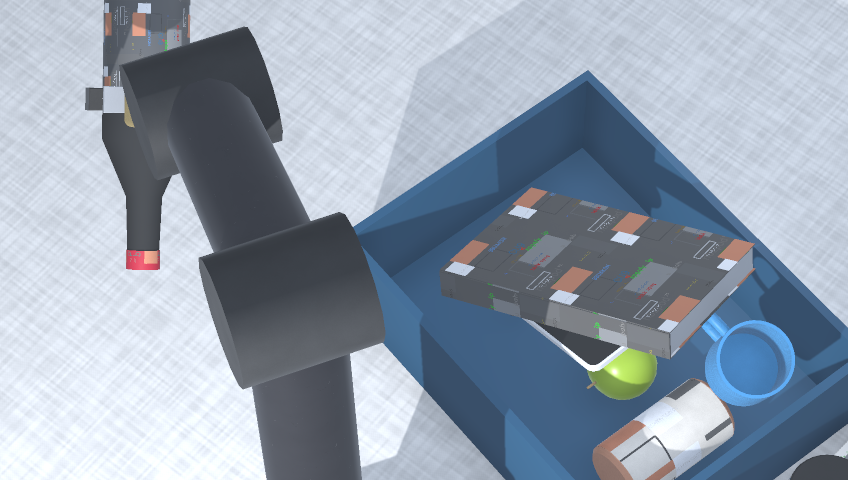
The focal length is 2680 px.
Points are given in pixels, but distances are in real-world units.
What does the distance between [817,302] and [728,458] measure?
18.2 centimetres

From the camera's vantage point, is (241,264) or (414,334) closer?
(241,264)

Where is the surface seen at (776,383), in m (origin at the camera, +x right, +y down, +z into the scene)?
(0.320, 0.130, 2.434)

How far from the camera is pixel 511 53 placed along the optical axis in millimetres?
2740

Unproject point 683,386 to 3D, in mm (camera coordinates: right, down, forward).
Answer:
(239, 135, 2470)

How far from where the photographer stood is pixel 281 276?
5.890 ft

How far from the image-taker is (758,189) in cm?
265.1

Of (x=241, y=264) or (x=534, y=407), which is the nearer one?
(x=241, y=264)

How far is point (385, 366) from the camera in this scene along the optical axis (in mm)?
2552

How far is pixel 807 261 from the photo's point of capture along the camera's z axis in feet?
8.553

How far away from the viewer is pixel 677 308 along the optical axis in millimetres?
2347

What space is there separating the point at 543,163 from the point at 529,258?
0.740ft

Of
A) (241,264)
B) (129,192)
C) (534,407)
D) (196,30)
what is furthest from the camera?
(196,30)

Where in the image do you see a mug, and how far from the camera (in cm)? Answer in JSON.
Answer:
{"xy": [747, 360], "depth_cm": 245.4}

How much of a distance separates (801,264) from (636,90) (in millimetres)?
256

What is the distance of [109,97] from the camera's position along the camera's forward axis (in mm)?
2258

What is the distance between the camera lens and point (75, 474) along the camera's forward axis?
249.6cm

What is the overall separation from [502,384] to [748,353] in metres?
0.239
